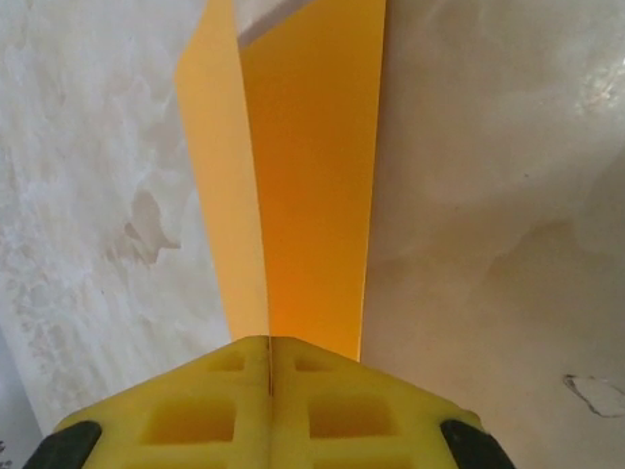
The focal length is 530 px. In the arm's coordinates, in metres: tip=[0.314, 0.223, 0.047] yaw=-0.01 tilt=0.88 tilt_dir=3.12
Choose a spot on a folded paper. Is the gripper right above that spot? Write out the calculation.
Folded paper: pixel (291, 145)
Where the gripper would land: (398, 280)
Offset right in the image ≈ -0.026 m
Offset up in the image ≈ 0.026 m
Image right, in the arm's axes = (cos(yaw), sin(yaw)) = (cos(-0.01), sin(-0.01)) = (1.000, -0.010)
Image up, in the arm's axes = (-sin(yaw), cos(yaw)) = (0.010, 1.000)
Move = offset right × image right + offset up × image up = -0.026 × (1.000, -0.010) + 0.026 × (0.010, 1.000) = (-0.026, 0.026) m
Goal = tip + move = (0.314, 0.223) + (-0.026, 0.026) = (0.288, 0.249) m
Distance to move = √((-0.026)² + 0.026²) = 0.037 m
Lined up (within 0.02 m)? 0.037 ≥ 0.02, so no
